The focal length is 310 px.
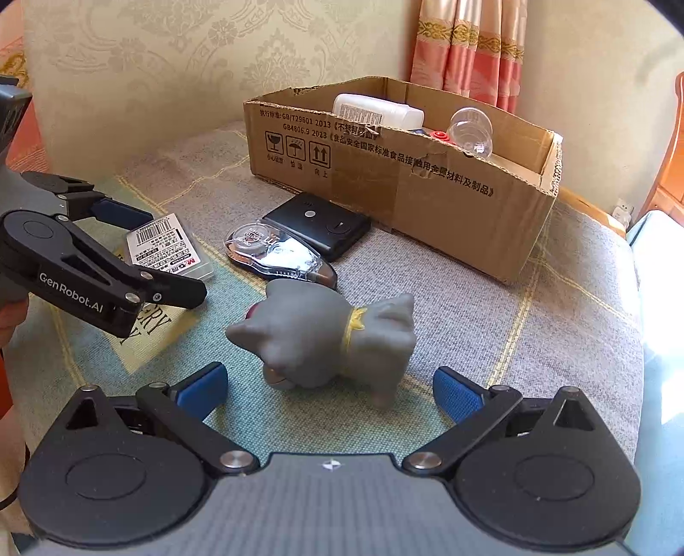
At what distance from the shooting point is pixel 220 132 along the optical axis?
0.37m

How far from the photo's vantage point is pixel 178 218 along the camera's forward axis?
0.23 meters

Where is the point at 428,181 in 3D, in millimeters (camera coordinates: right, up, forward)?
(62, 70, 185)

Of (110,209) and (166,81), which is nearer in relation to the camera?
(110,209)

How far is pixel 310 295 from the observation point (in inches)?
5.19

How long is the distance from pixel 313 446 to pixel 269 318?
61 millimetres

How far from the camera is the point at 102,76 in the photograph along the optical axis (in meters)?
0.23

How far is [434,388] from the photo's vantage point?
136mm

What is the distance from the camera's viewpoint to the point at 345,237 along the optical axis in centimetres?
21.4

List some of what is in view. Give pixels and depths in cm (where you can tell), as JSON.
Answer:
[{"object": "clear cup", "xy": [470, 131]}, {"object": "cardboard box", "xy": [427, 192], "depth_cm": 19.0}, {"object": "white bottle", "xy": [376, 111], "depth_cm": 27.9}, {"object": "white barcode label", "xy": [169, 248], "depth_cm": 20.2}, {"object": "clear correction-tape dispenser", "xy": [278, 252]}]

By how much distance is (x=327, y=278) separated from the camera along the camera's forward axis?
0.610 feet

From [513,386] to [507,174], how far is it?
11.7cm

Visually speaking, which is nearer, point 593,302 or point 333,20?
point 593,302

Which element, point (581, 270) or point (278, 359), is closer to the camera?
point (278, 359)

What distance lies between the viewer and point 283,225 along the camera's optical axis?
0.22 m

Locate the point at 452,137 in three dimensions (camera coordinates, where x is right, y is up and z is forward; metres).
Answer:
(0.123, 0.156, 0.276)

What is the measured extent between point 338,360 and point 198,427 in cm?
7.1

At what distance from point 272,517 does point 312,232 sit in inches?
7.51
